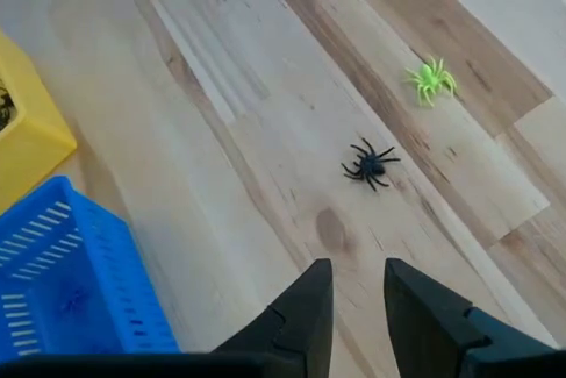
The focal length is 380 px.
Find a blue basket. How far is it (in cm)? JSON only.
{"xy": [52, 292], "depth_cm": 26.7}
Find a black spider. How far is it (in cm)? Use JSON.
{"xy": [370, 164], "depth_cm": 23.3}
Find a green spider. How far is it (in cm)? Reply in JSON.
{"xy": [431, 79], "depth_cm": 23.6}
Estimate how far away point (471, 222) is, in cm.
21.4
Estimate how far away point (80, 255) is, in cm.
26.6
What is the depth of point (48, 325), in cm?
26.3
